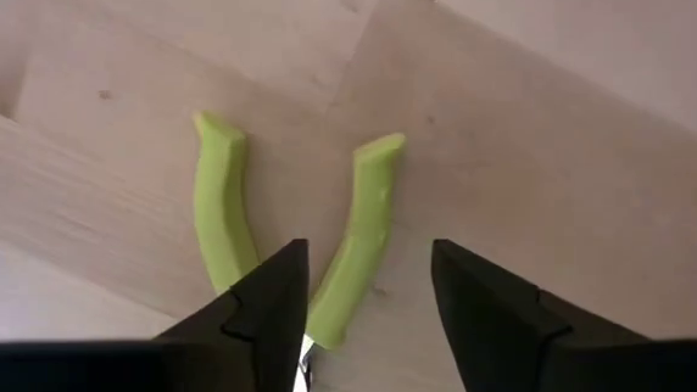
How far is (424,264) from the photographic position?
0.143 metres

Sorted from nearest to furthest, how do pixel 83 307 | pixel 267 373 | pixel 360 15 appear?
pixel 267 373, pixel 360 15, pixel 83 307

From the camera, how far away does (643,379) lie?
0.044m

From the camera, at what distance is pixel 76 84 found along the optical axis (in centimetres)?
13.0

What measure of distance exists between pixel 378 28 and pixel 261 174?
0.061 m

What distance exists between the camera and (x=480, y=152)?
0.133 m

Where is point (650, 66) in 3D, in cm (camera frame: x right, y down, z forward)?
(9.5, -4.1, 12.5)

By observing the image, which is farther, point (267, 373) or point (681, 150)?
point (681, 150)

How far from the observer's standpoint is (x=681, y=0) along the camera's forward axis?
0.120 metres

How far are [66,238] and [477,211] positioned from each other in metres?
0.150

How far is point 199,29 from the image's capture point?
0.410 feet

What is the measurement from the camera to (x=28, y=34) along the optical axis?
0.415 feet

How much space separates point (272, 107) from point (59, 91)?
0.242 ft

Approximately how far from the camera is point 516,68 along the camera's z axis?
0.413ft

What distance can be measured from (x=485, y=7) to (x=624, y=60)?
0.047 metres

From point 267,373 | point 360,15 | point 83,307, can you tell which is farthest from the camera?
point 83,307

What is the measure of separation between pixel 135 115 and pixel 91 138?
19mm

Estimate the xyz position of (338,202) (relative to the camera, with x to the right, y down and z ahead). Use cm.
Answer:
(-0.4, 0.2, 13.8)

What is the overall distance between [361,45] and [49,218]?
12.9 cm

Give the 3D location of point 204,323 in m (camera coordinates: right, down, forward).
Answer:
(-0.022, 0.020, 0.061)

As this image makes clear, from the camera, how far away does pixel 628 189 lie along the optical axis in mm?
135

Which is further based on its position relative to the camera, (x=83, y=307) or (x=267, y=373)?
(x=83, y=307)

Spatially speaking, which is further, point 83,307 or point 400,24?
point 83,307
